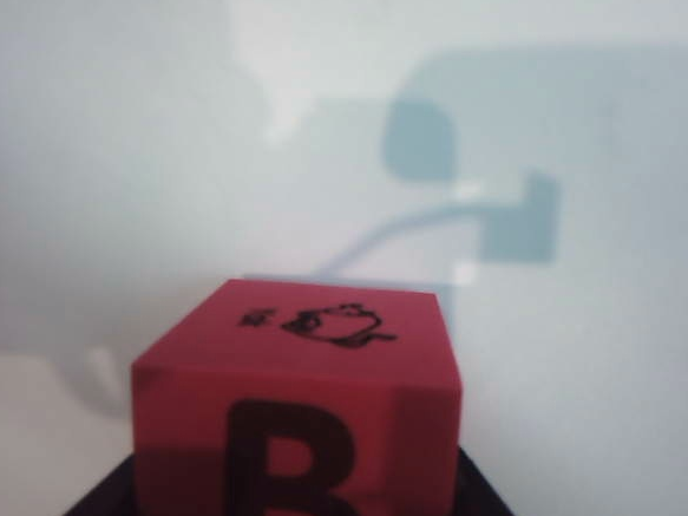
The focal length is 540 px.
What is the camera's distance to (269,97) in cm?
11.7

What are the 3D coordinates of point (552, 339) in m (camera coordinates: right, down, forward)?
(0.050, 0.020, 0.129)

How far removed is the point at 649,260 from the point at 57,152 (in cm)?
13.8

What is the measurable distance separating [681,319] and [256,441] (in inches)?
4.04

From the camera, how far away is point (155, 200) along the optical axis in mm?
128

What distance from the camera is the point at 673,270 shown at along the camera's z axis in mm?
121

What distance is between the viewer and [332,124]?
0.386 ft

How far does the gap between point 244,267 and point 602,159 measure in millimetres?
85

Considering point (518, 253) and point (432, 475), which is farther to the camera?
point (518, 253)

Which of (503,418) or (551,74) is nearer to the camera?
(551,74)

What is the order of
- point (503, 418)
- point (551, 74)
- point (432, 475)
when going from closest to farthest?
point (432, 475) → point (551, 74) → point (503, 418)

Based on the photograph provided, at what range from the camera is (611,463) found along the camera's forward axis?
13.8 cm

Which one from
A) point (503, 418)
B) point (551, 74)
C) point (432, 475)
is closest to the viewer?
point (432, 475)

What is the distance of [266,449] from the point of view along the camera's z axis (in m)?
0.079

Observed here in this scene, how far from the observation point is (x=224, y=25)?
4.46 inches

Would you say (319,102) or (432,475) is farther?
(319,102)

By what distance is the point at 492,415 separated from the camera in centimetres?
13.7

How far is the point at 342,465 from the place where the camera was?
7.8 cm

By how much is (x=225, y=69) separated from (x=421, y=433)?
0.279 ft

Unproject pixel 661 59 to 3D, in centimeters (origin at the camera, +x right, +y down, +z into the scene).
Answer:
(6.4, -4.0, 10.7)

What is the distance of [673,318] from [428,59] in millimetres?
82

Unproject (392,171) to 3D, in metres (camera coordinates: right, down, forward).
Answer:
(0.011, -0.019, 0.120)
